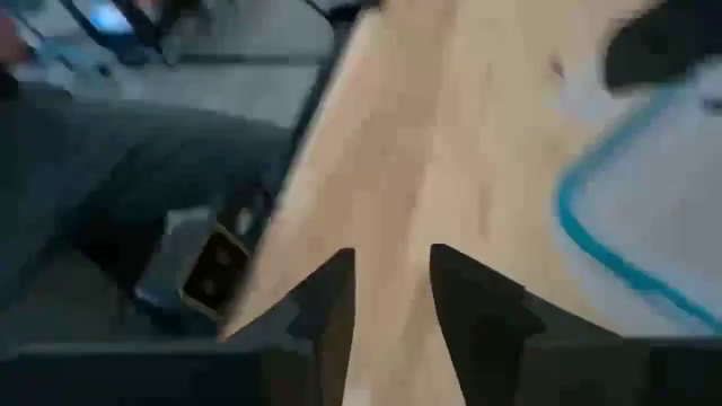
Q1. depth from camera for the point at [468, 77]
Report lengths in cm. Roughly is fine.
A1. 28cm.

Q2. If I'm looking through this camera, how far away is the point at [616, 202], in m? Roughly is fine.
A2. 0.20m.

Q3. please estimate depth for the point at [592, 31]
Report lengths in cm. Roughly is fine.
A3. 28cm.

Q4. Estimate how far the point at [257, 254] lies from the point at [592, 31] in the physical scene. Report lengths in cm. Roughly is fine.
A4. 30cm.

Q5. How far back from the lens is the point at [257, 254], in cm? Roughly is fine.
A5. 23cm.

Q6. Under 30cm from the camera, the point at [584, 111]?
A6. Yes.

